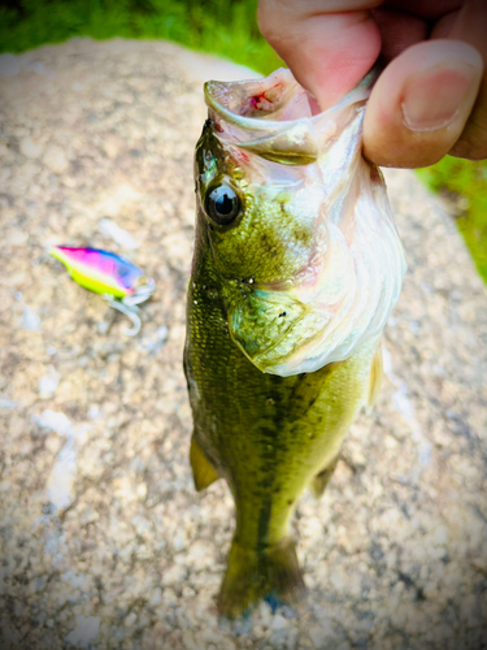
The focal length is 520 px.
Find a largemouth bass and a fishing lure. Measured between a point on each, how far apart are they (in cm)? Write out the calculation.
Largemouth bass: at (282, 308), depth ≈ 12.5 cm
Fishing lure: at (108, 280), depth ≈ 21.7 cm
Offset in the image plane ≈ 6.8 cm
Depth offset = 21.7 − 12.5 = 9.2 cm
Total distance = √(offset in the image plane² + depth offset²) = √(6.8² + 9.2²) = 11.4 cm
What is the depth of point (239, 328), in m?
0.129
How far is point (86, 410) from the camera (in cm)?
21.2
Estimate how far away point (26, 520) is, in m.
0.193
